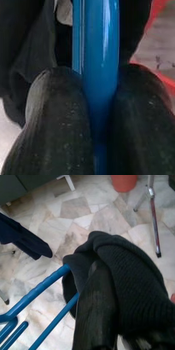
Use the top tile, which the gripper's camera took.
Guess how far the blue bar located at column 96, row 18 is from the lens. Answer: 8.1 centimeters
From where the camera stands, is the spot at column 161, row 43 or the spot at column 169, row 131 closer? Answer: The spot at column 169, row 131
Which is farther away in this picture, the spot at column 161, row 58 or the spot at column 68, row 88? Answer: The spot at column 161, row 58
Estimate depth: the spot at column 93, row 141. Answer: 8.2 centimeters
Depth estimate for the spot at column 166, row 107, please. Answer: 7.4 centimeters
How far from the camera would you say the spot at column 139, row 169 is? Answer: 6.2 centimeters
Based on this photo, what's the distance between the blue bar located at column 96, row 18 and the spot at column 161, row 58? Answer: 97.8 centimeters
